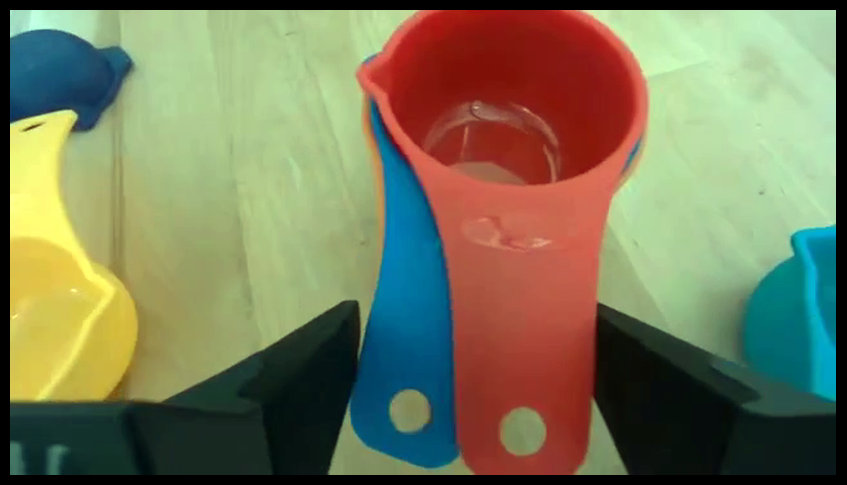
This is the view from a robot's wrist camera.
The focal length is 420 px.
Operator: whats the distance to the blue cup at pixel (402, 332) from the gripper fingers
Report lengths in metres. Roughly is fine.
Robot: 0.02 m
